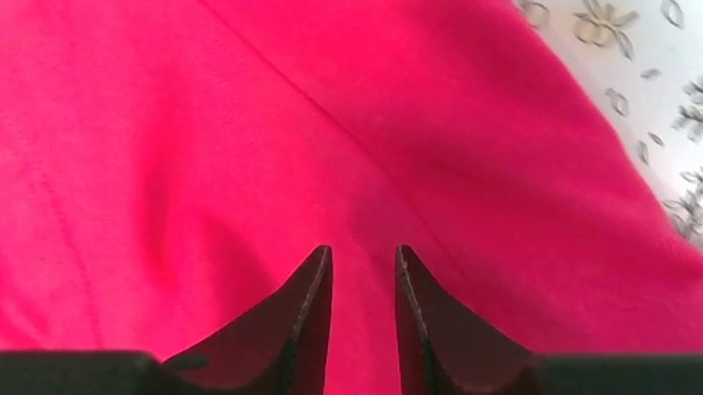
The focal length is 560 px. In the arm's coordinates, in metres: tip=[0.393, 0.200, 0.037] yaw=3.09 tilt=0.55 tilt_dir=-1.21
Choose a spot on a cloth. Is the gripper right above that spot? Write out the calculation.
Cloth: at (206, 57)
Spot straight below the gripper: (373, 235)
Gap right in the picture ≈ -0.048 m
Gap up in the picture ≈ 0.050 m
Picture right, in the arm's axes = (cos(yaw), sin(yaw)) = (cos(3.09), sin(3.09)) = (-0.999, 0.052)
Picture up, in the arm's axes = (-sin(yaw), cos(yaw)) = (-0.052, -0.999)
Move = gap right × picture right + gap up × picture up = -0.048 × (-0.999, 0.052) + 0.050 × (-0.052, -0.999) = (0.045, -0.052) m
Goal = tip + move = (0.393, 0.200) + (0.045, -0.052) = (0.438, 0.148) m
Length of the move = √(0.045² + (-0.052)²) = 0.069 m
Lined up (within 0.02 m)? 0.069 ≥ 0.02, so no
